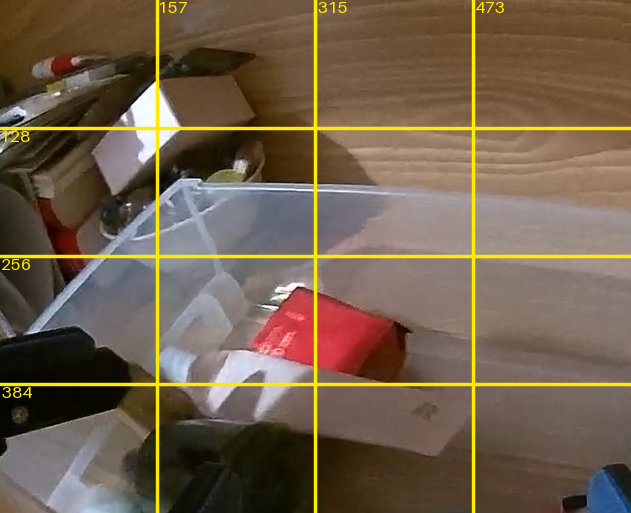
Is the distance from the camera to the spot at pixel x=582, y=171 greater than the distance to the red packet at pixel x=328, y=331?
yes
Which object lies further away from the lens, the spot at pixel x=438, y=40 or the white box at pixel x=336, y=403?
the spot at pixel x=438, y=40
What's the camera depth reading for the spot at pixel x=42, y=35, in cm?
36.3 cm
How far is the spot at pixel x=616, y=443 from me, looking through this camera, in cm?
16.1 cm
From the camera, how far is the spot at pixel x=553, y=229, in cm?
16.9 cm
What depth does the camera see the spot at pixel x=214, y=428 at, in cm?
16.1 cm
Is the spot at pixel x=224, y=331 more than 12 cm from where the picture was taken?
yes
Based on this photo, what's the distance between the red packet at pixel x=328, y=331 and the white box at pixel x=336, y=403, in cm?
4.1 cm
